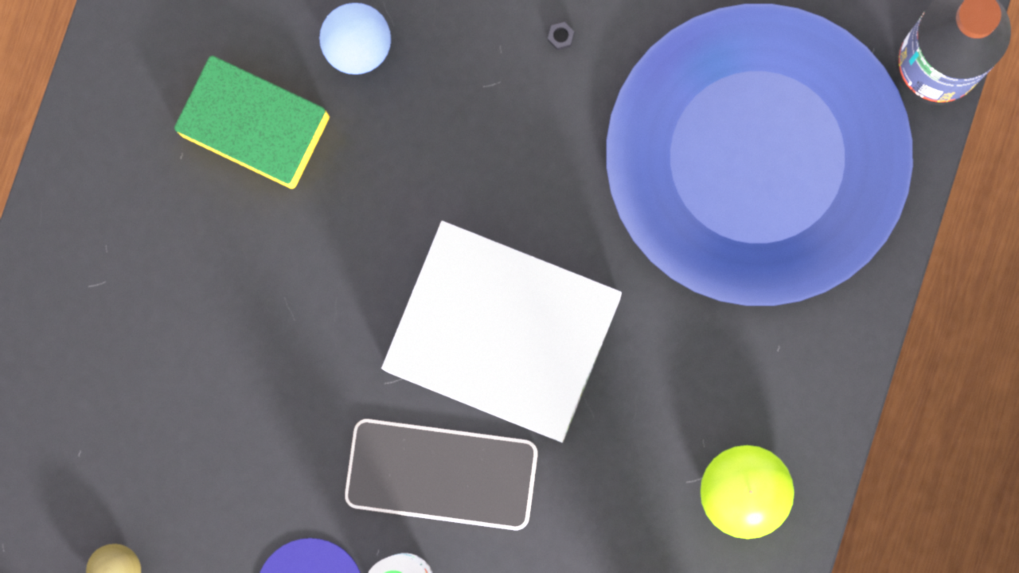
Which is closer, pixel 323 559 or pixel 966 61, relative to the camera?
pixel 966 61

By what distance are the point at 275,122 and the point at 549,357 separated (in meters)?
0.293

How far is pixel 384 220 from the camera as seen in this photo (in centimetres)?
172.2

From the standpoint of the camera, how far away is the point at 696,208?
171.0 centimetres

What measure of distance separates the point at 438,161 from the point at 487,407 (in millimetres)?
217

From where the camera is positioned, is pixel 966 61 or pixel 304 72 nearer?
pixel 966 61

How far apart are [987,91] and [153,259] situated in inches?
46.33

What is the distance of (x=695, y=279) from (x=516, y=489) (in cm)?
21.9

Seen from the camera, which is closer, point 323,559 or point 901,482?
point 323,559

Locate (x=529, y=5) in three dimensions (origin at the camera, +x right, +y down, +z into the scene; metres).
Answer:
(0.017, -0.230, 1.734)

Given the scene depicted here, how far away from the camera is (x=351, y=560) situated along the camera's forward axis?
169.3 centimetres

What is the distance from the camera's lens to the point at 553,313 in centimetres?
164.4

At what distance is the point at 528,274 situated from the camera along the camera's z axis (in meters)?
1.647

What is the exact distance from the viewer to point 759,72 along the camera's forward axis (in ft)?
5.639

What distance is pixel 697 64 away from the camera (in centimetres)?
171.5

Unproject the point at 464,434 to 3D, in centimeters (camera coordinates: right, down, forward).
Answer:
(-3.6, 11.8, 169.5)

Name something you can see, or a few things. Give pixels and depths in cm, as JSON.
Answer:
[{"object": "sponge", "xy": [251, 122], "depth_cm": 170.2}, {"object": "ball", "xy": [355, 38], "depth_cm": 168.0}]

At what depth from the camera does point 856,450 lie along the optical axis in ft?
5.551
